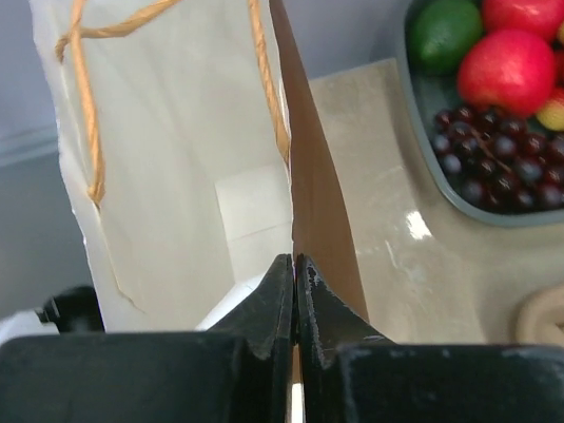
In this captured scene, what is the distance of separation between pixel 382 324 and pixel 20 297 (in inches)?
15.37

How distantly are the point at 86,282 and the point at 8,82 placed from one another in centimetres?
22.4

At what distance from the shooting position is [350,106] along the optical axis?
0.44m

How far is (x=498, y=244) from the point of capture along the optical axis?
366mm

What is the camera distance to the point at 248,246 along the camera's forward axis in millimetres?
396

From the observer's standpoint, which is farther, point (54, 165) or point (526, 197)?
point (54, 165)

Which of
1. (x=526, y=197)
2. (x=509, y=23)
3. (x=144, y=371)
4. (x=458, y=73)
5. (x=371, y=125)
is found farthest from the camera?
(x=371, y=125)

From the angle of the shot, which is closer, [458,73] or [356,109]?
[458,73]

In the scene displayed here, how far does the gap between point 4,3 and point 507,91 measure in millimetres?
429

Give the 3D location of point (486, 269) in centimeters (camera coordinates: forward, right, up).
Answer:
(36.2, 18.3, -5.2)

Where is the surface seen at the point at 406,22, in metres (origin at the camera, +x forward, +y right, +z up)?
(0.382, 0.116, 0.177)

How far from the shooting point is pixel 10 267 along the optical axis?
48.0 cm

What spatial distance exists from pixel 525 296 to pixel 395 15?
28.1cm

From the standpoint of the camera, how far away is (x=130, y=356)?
3.3cm

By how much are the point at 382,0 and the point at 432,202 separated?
0.678ft

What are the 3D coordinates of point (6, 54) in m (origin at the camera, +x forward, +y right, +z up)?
(0.408, -0.265, 0.151)

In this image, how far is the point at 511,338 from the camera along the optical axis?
34.2 centimetres

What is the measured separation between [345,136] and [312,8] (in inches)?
5.08

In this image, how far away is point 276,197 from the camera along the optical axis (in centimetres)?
40.3

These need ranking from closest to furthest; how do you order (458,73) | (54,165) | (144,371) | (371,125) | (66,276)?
1. (144,371)
2. (458,73)
3. (371,125)
4. (66,276)
5. (54,165)

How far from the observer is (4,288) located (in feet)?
1.55

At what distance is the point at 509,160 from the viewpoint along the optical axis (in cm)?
33.4
